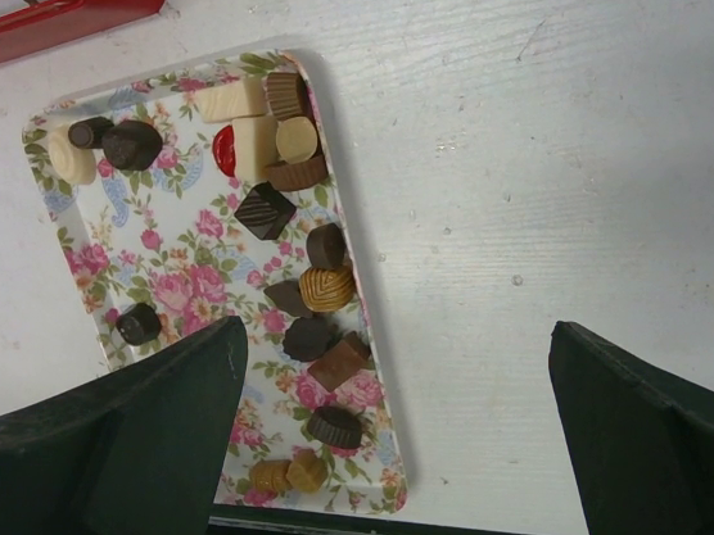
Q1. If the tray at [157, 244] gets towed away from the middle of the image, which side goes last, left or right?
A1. Right.

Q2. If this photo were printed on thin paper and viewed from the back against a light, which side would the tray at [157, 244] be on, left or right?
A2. Right.

